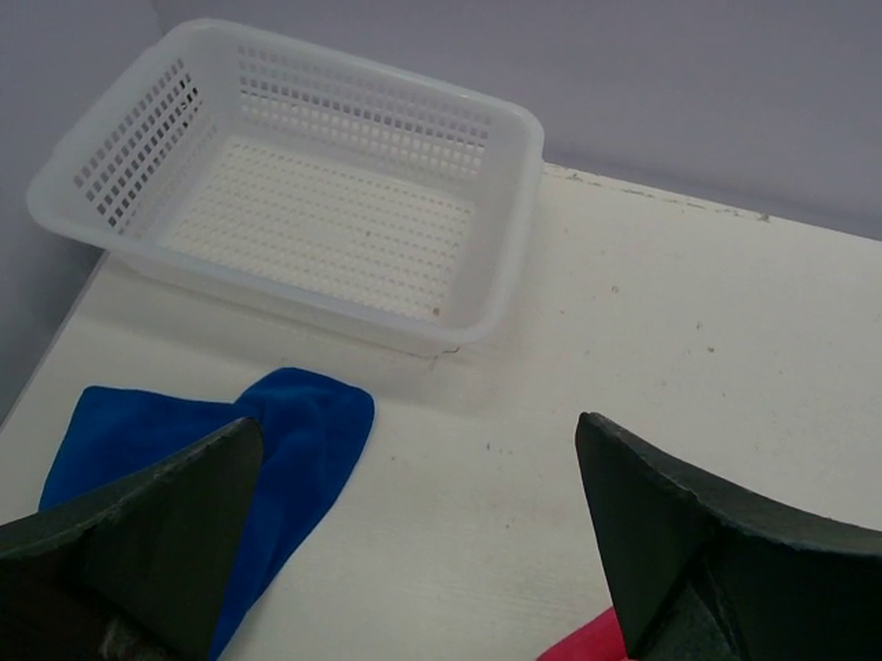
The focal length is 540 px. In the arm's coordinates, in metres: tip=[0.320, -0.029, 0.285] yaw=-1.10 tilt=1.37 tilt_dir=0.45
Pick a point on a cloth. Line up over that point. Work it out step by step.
Cloth: at (598, 641)
Spot straight below the gripper: (382, 561)
Error right in the picture ≈ 0.153 m
Error up in the picture ≈ -0.051 m
Picture right, in the arm's axes = (cos(yaw), sin(yaw)) = (cos(-1.10), sin(-1.10)) = (0.454, -0.891)
Picture up, in the arm's axes = (-sin(yaw), cos(yaw)) = (0.891, 0.454)
Move = error right × picture right + error up × picture up = 0.153 × (0.454, -0.891) + (-0.051) × (0.891, 0.454) = (0.024, -0.159) m
Goal = tip + move = (0.320, -0.029) + (0.024, -0.159) = (0.344, -0.188) m
Distance to move = √(0.024² + (-0.159)²) = 0.161 m
Lined up before moving (within 0.02 m)? 0.161 ≥ 0.02, so no
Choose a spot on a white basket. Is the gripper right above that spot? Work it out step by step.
White basket: at (328, 189)
Spot straight below the gripper: (382, 561)
Error right in the picture ≈ -0.076 m
Error up in the picture ≈ 0.347 m
Picture right, in the arm's axes = (cos(yaw), sin(yaw)) = (cos(-1.10), sin(-1.10)) = (0.454, -0.891)
Picture up, in the arm's axes = (-sin(yaw), cos(yaw)) = (0.891, 0.454)
Move = error right × picture right + error up × picture up = -0.076 × (0.454, -0.891) + 0.347 × (0.891, 0.454) = (0.275, 0.225) m
Goal = tip + move = (0.320, -0.029) + (0.275, 0.225) = (0.595, 0.196) m
Distance to move = √(0.275² + 0.225²) = 0.355 m
Lined up (within 0.02 m)? 0.355 ≥ 0.02, so no
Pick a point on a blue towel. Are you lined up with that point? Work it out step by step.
Blue towel: at (317, 419)
Spot straight below the gripper: (382, 561)
Error right in the picture ≈ -0.056 m
Error up in the picture ≈ 0.097 m
Picture right, in the arm's axes = (cos(yaw), sin(yaw)) = (cos(-1.10), sin(-1.10)) = (0.454, -0.891)
Picture up, in the arm's axes = (-sin(yaw), cos(yaw)) = (0.891, 0.454)
Move = error right × picture right + error up × picture up = -0.056 × (0.454, -0.891) + 0.097 × (0.891, 0.454) = (0.061, 0.094) m
Goal = tip + move = (0.320, -0.029) + (0.061, 0.094) = (0.381, 0.065) m
Distance to move = √(0.061² + 0.094²) = 0.112 m
Lined up (within 0.02 m)? 0.112 ≥ 0.02, so no
